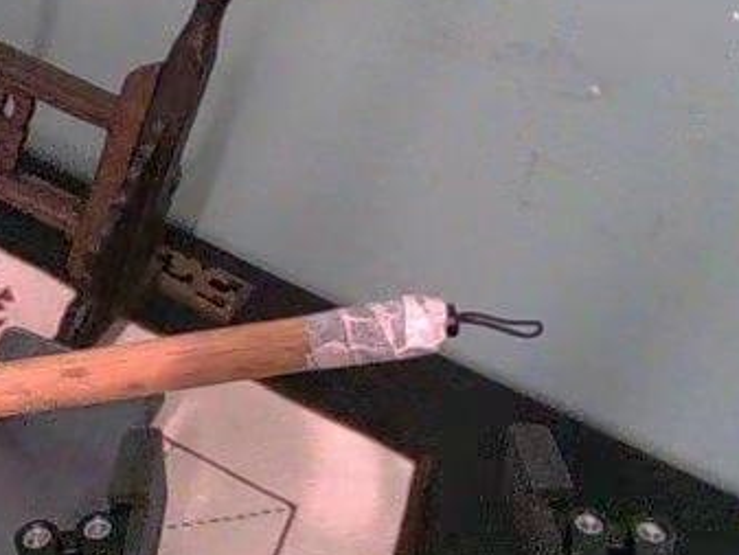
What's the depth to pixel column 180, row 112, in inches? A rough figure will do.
It's about 12 inches away.
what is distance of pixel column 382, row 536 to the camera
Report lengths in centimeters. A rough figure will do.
That's 33 centimeters.
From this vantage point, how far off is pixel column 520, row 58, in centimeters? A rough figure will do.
It's roughly 39 centimeters from the lens.
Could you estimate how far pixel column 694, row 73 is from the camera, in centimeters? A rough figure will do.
Around 38 centimeters.
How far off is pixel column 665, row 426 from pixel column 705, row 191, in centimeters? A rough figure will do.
13 centimeters or so.
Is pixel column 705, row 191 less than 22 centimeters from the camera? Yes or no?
no
